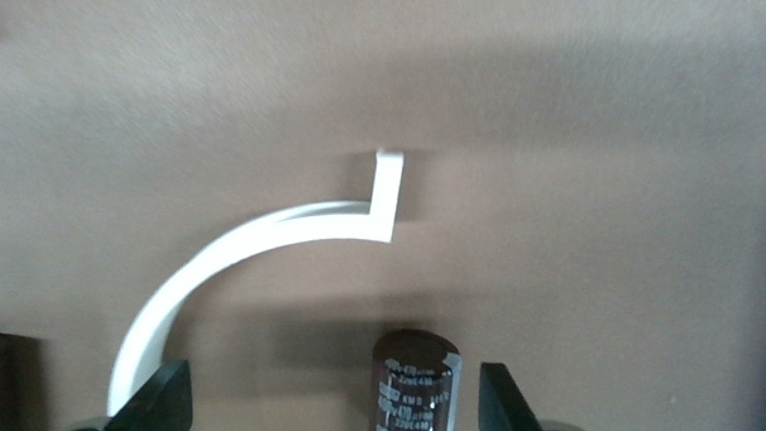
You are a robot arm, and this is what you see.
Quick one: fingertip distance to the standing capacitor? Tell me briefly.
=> 0.028 m, roughly.
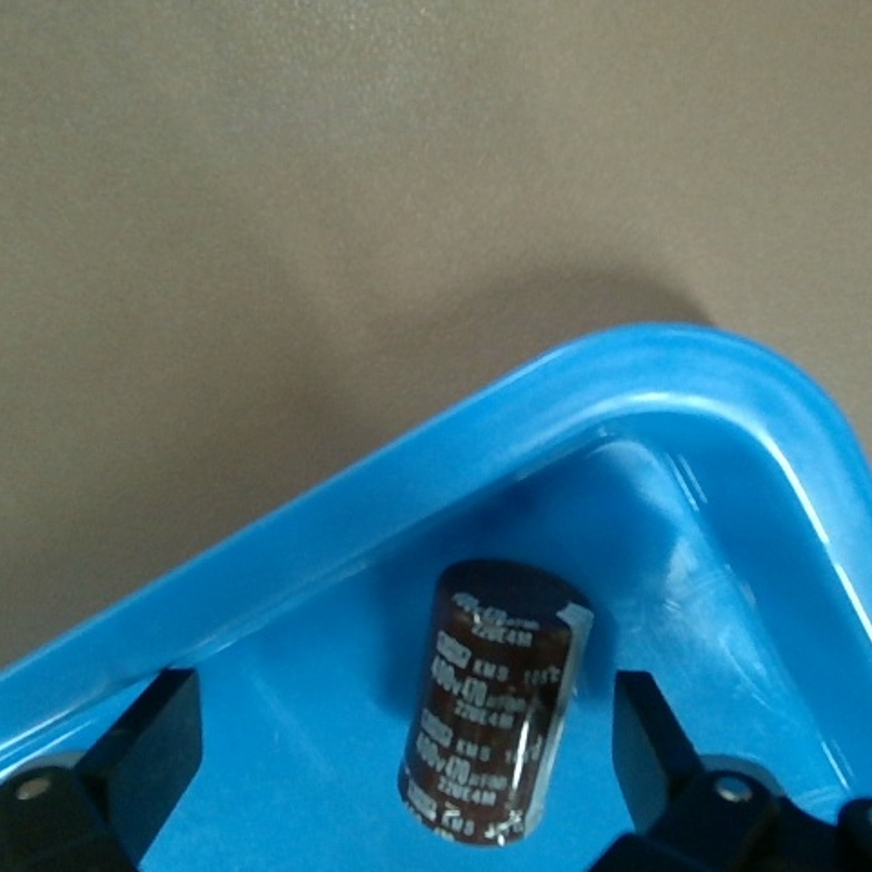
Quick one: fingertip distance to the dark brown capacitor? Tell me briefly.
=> 0.042 m, roughly.
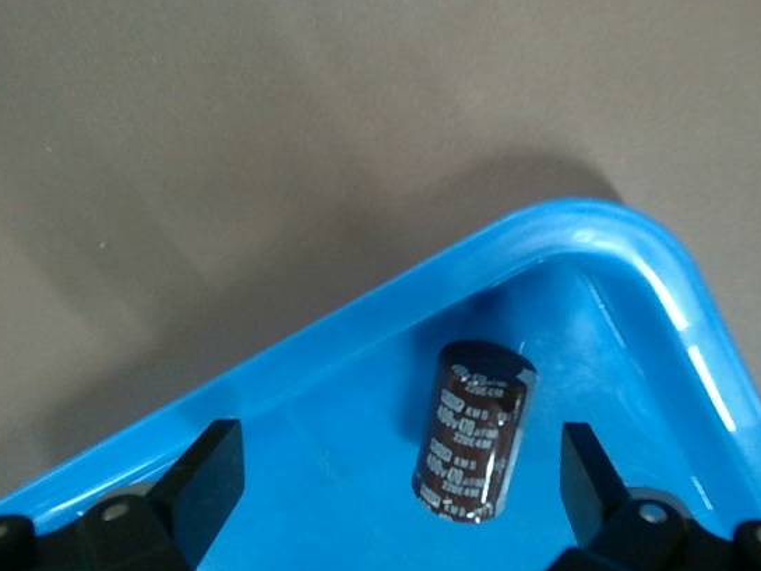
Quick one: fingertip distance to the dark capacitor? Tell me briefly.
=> 0.026 m, roughly.
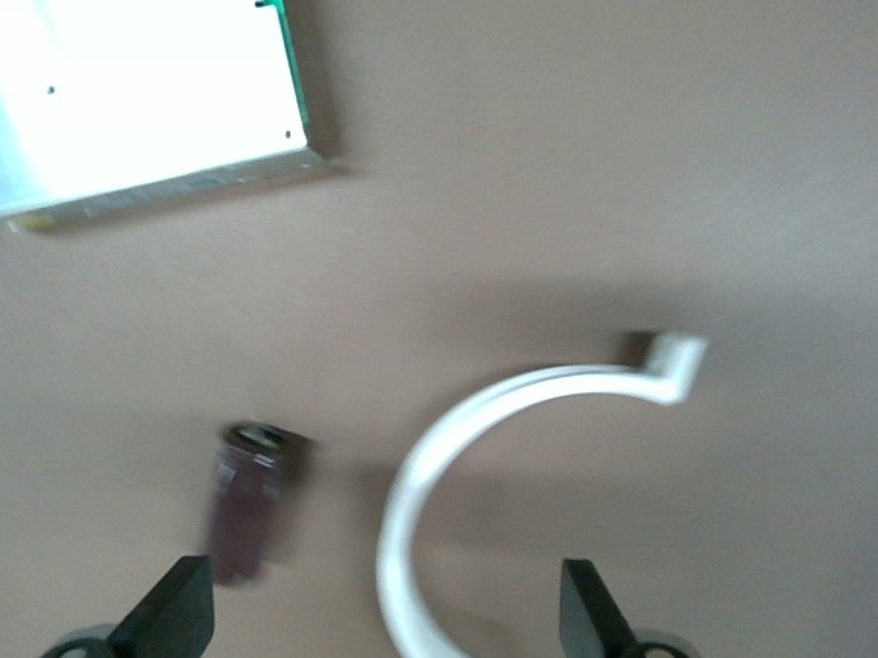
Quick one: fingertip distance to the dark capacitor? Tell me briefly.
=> 0.094 m, roughly.
